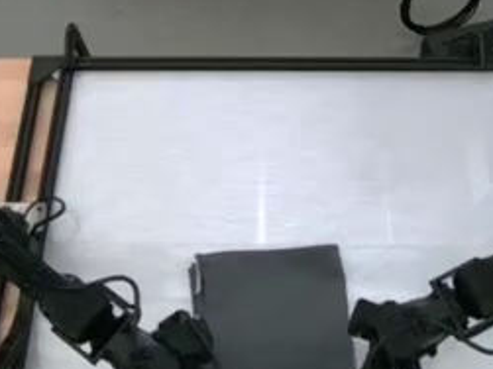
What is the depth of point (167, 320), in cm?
92.3
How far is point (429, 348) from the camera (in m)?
0.812
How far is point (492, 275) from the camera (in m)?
0.747
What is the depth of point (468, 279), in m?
0.764
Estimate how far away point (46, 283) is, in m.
0.729
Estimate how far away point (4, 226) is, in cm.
88.8
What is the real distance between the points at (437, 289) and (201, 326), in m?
0.315
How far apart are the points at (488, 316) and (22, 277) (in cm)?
54.9
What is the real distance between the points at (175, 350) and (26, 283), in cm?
21.9
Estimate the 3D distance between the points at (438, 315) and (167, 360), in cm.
32.7
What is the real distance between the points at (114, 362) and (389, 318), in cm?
33.4
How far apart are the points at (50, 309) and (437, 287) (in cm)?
46.6
